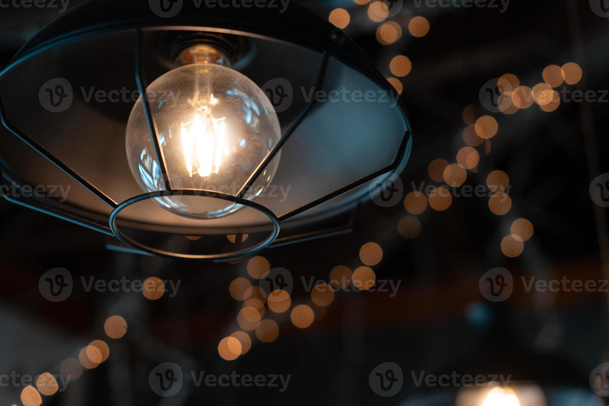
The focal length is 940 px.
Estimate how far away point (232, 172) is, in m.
0.594
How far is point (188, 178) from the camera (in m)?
0.589
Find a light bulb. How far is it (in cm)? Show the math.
Pixel: (203, 137)
Endpoints: (156, 201), (248, 79)
Size in the image = sqrt((248 - 156)**2 + (201 - 79)**2) = 153 px
Physical size ~ 9.7 cm
Depth = focal length * physical size / size in the image = 940 * 9.7 / 153 = 59.6 cm
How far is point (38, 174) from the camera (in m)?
0.634
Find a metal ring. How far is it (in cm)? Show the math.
Pixel: (194, 193)
Endpoints: (110, 219), (278, 226)
Size in the image = sqrt((278 - 110)**2 + (226 - 219)**2) = 168 px
Physical size ~ 10.0 cm
Depth = focal length * physical size / size in the image = 940 * 10.0 / 168 = 56.0 cm
